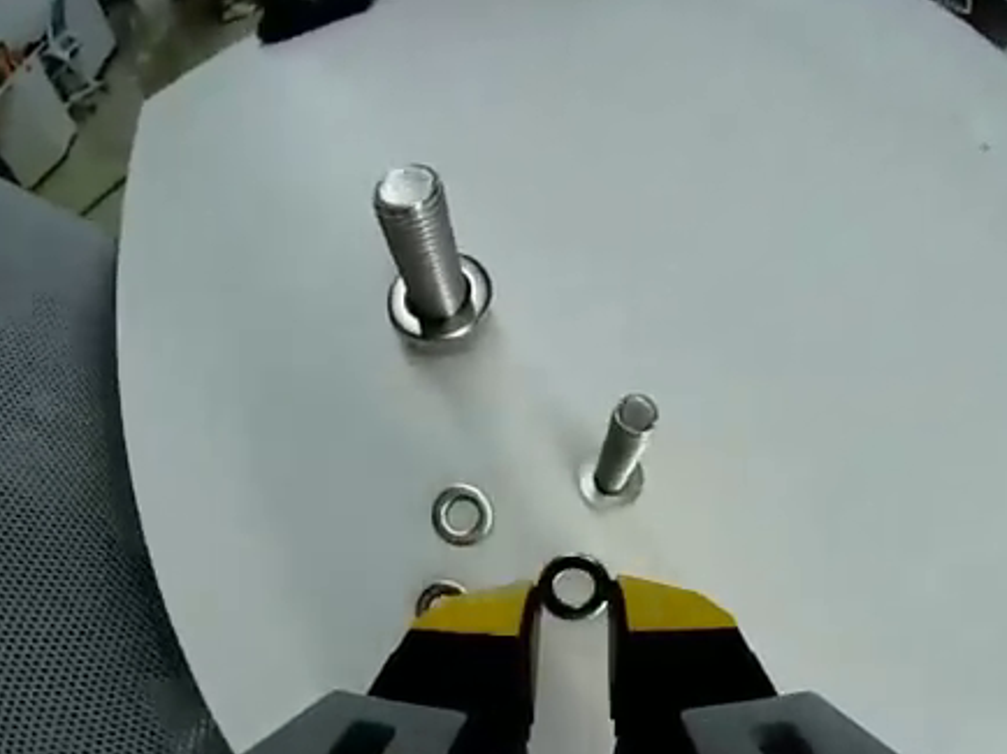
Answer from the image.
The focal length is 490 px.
The real width of the small metal washer at 460,495 is roughly 2 cm.
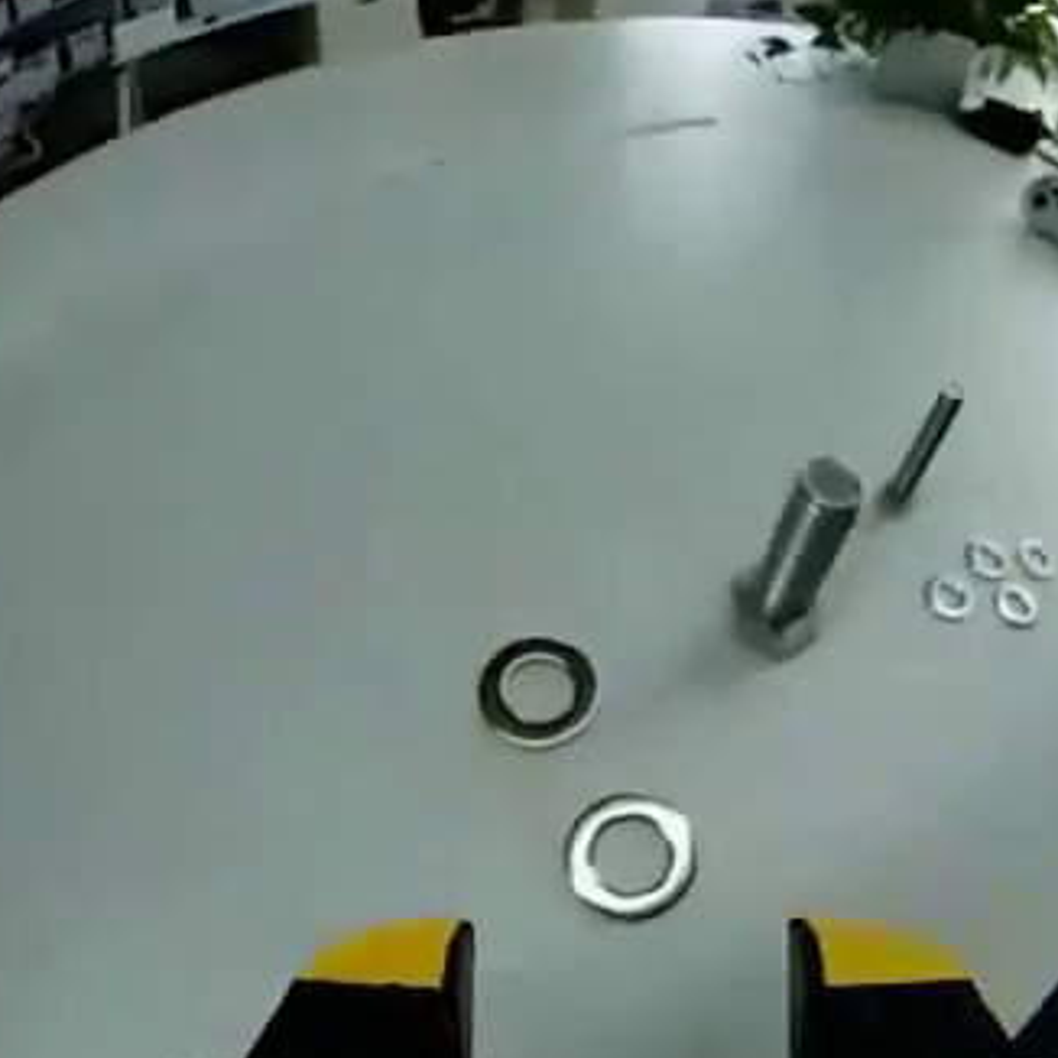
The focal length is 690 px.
The real width of the washer at 621,809 is roughly 4 cm.
